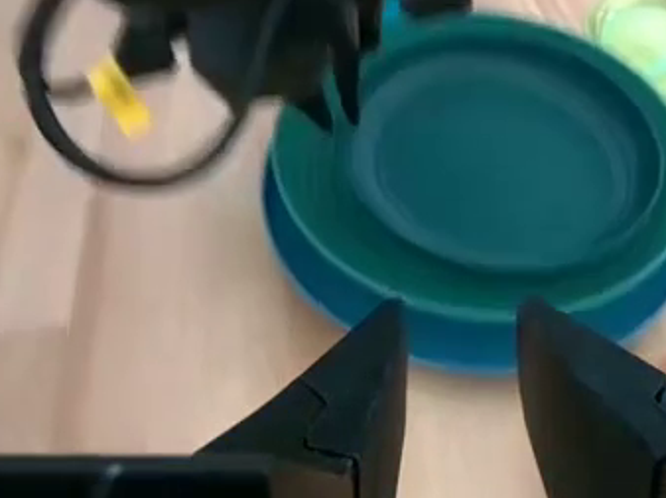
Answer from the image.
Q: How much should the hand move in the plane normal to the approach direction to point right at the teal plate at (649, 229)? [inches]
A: Move 4.8 in to the right and 3.0 in down.
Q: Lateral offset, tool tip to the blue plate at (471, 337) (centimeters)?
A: From here, 2.1 cm to the right.
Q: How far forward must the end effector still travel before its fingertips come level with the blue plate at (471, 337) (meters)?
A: Around 0.184 m to go.
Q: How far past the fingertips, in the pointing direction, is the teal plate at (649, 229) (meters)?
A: The teal plate at (649, 229): 0.230 m.
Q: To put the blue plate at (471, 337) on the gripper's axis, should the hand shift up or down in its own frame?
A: For pointing at the blue plate at (471, 337), the required vertical shift in the tool frame is down.
